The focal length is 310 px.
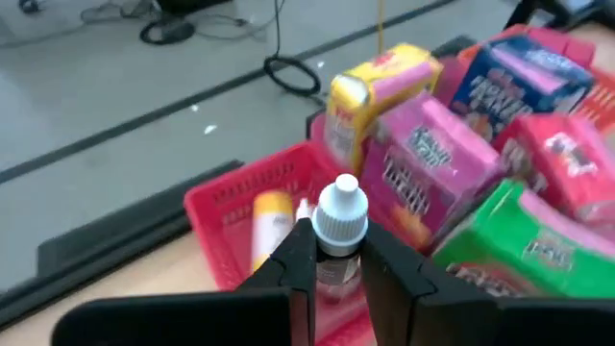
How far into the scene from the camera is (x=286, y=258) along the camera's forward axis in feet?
0.247

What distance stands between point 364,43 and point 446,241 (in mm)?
1820

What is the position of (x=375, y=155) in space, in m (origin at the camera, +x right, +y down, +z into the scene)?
(0.046, -0.015, 0.220)

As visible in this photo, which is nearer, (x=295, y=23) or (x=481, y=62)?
(x=481, y=62)

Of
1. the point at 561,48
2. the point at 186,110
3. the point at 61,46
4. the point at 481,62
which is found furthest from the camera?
the point at 61,46

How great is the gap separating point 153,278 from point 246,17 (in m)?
2.001

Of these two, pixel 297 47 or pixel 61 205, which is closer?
pixel 61 205

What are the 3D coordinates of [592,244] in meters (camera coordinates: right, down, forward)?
(0.138, 0.033, 0.151)

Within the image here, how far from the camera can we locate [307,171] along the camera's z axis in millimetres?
277

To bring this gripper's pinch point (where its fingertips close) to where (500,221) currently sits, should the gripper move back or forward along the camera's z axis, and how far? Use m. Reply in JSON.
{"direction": "forward", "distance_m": 0.047}

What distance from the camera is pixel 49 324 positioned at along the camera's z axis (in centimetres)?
23.4

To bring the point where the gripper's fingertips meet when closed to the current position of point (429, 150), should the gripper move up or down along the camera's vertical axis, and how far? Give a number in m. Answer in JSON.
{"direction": "up", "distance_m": 0.034}

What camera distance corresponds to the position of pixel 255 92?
155.0 centimetres

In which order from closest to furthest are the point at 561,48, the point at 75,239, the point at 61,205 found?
the point at 561,48, the point at 75,239, the point at 61,205

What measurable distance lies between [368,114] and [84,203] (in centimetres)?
137.1

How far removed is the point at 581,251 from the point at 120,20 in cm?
239.7

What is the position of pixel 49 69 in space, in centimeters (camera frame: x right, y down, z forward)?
(-139.3, -56.9, 164.5)

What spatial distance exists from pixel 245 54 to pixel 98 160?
911 millimetres

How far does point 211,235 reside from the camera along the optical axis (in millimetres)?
234

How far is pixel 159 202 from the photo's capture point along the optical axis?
668 mm

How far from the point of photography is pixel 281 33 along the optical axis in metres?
1.847

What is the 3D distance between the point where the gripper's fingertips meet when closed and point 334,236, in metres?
0.021

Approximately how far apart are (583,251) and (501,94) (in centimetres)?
13.2

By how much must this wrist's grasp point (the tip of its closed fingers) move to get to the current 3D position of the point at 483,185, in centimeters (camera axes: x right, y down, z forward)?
(8.4, -1.4, 5.9)

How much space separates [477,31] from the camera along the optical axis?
6.138 feet

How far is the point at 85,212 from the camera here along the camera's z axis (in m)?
1.183
